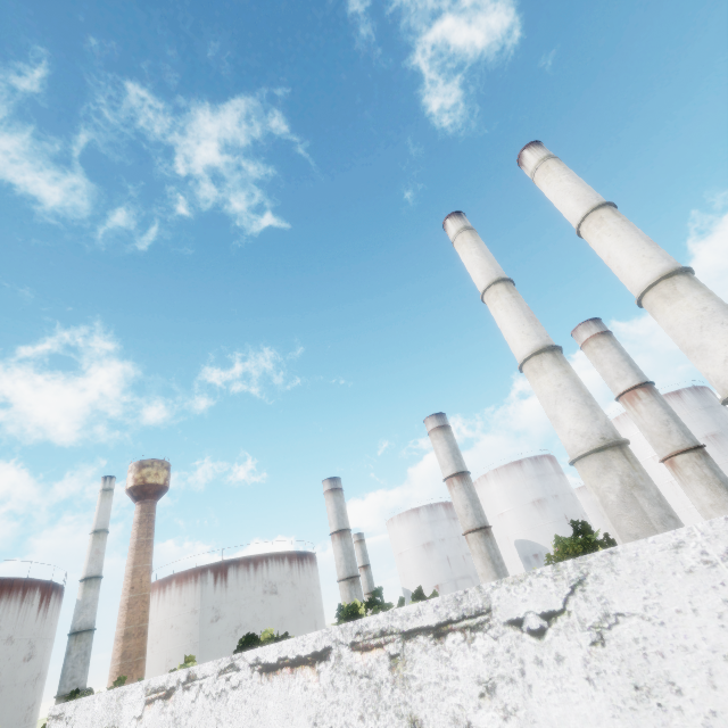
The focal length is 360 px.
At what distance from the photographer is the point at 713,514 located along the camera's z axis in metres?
47.9

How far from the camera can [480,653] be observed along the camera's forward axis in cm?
207

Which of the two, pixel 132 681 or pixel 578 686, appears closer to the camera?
pixel 578 686

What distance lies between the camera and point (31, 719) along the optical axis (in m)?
72.9

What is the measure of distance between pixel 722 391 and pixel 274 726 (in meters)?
21.2

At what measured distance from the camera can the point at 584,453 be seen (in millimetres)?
18172

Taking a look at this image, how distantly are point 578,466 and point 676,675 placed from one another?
2014 centimetres

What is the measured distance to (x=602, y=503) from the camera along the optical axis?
1745cm

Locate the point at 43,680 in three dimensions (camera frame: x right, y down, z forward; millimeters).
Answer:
(-68616, 67884, 78000)

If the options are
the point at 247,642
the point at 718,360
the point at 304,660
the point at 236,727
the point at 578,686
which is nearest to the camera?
the point at 578,686

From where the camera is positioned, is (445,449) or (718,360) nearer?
(718,360)

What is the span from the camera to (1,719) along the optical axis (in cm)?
6588

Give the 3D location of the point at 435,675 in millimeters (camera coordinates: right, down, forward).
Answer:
(430, 1883, 2203)

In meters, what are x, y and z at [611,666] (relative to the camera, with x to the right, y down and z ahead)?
(1.15, 1.40, 1.69)

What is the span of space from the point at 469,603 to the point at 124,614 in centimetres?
7826

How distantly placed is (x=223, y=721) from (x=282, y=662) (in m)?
1.02

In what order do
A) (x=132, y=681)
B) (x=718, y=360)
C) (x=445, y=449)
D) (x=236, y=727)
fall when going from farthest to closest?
(x=445, y=449) > (x=132, y=681) > (x=718, y=360) > (x=236, y=727)

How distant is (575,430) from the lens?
18.9 m

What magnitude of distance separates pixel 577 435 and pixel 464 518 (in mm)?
59128

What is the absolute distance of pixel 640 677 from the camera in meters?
1.61

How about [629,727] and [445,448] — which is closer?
[629,727]

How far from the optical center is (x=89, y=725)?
519 cm

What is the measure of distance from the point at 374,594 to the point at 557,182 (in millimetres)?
37568
